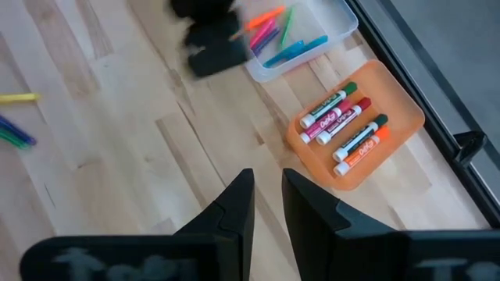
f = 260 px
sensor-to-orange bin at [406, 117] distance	40.4 cm
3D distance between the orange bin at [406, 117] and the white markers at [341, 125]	10.5 cm
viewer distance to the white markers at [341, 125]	40.8 cm
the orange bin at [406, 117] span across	19.3 cm
